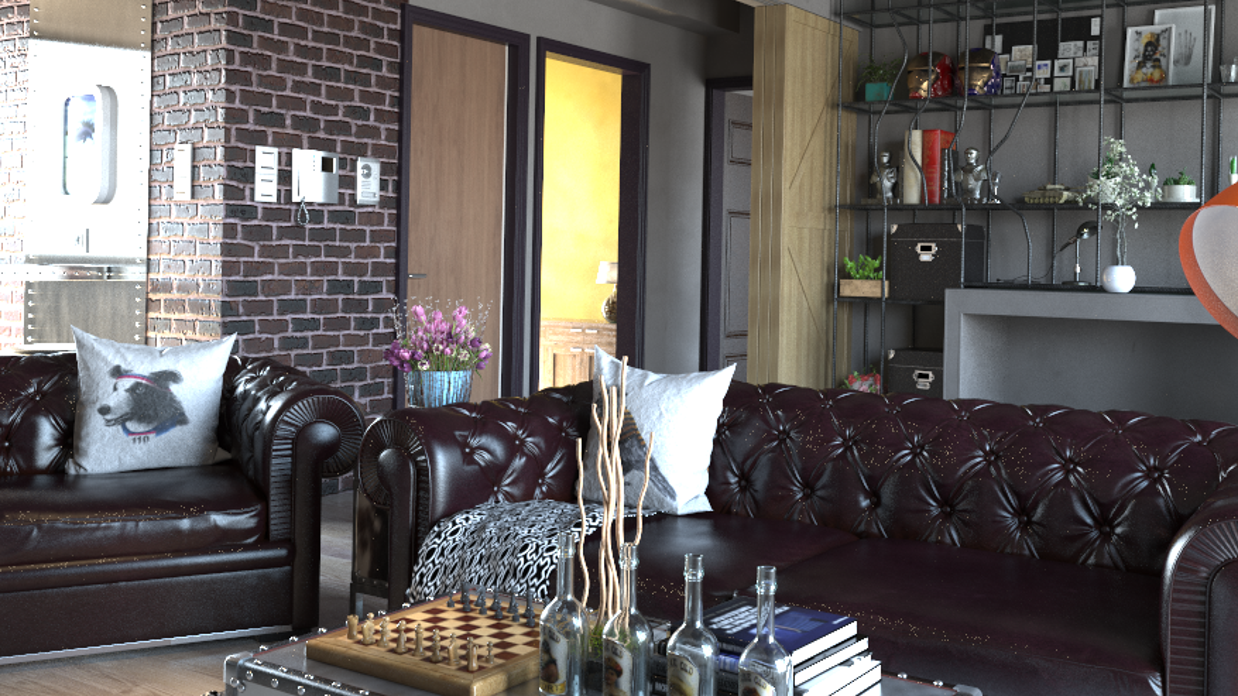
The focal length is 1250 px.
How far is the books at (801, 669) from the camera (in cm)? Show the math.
Edges: (654, 677), (868, 648)
Physical span ≈ 38.6 cm
Span in the image = √((868 − 654)² + (677 − 648)²) = 216 px
Depth = focal length × physical span ÷ span in the image = 1250 × 38.6 ÷ 216 = 223.4 cm
